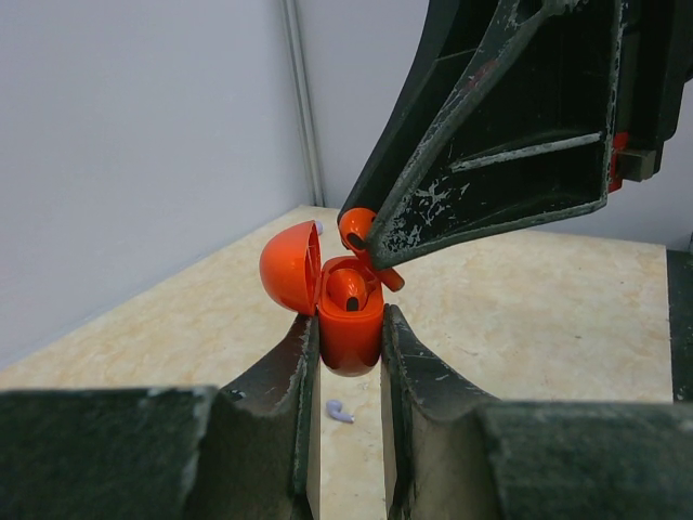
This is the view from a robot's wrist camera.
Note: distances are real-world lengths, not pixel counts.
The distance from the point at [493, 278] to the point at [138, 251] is 55.2 centimeters.
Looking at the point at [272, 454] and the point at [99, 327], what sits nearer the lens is the point at [272, 454].
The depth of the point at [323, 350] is 12.9 centimeters.
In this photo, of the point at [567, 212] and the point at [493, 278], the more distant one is the point at [493, 278].
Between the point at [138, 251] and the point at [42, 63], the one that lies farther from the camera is the point at [138, 251].
